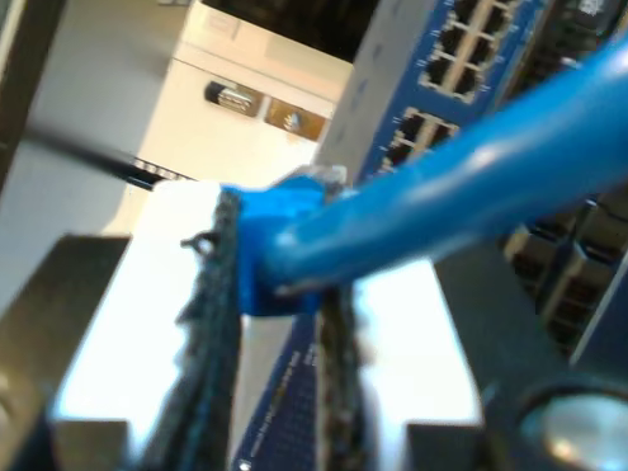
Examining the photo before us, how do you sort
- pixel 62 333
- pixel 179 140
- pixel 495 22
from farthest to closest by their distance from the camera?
1. pixel 179 140
2. pixel 495 22
3. pixel 62 333

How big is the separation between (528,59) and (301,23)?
10.895 feet

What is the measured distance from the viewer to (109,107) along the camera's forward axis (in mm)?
547

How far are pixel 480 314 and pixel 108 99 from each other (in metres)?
0.490

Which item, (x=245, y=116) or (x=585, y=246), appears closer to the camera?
(x=585, y=246)

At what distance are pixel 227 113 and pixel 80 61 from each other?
3.631 m

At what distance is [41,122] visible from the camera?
1.292 ft

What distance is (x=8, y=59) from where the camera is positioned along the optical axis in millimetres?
361

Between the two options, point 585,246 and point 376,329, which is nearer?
point 376,329

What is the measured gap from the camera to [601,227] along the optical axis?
37.2 cm

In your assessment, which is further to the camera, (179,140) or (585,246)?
(179,140)

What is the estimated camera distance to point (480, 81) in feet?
1.178

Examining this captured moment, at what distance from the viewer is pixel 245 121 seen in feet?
13.160

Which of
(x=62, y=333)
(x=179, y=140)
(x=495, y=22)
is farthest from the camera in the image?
(x=179, y=140)

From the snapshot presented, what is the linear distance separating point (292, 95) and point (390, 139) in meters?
3.630

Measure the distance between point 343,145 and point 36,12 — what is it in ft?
0.629

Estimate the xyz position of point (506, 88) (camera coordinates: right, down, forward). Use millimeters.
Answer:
(89, -68, 359)

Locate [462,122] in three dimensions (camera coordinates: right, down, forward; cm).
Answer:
(7.0, -5.3, 36.5)

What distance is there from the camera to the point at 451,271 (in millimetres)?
87

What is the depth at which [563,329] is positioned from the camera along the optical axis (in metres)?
0.384

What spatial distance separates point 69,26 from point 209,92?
3633 millimetres

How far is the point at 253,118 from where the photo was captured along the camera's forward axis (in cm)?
399.9

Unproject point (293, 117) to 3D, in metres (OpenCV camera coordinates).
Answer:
(-0.105, -0.615, 4.000)
